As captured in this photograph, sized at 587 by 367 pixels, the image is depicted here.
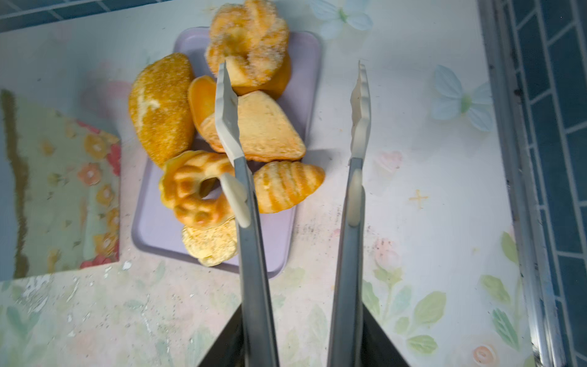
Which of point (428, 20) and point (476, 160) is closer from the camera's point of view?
point (476, 160)

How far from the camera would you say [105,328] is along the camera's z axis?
0.345m

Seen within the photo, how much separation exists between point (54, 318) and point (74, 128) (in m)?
0.312

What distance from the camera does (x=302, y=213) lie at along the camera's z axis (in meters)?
0.324

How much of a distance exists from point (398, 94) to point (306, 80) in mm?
149

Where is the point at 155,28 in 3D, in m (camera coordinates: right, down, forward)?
(-0.271, -0.285, 0.430)

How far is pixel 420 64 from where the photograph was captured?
0.337 metres

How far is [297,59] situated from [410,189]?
27.2cm

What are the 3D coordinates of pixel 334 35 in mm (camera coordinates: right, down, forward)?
(71, -237, 367)

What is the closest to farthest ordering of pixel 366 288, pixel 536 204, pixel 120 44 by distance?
pixel 366 288, pixel 536 204, pixel 120 44

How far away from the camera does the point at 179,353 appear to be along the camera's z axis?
0.318 m

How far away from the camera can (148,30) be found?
0.432 meters

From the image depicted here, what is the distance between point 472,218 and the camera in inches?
11.31

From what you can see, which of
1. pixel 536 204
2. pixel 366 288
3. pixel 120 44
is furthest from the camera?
pixel 120 44

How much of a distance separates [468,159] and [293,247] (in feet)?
0.942

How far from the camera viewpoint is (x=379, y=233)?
302 mm

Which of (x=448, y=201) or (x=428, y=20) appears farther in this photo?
(x=428, y=20)

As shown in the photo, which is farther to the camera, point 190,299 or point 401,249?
point 190,299

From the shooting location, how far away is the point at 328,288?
0.983 feet

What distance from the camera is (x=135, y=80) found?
317mm

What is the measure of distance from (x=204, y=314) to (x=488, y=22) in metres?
0.621

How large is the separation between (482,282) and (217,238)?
36.7 centimetres

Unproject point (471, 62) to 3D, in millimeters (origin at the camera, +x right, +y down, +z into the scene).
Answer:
(277, -176, 324)
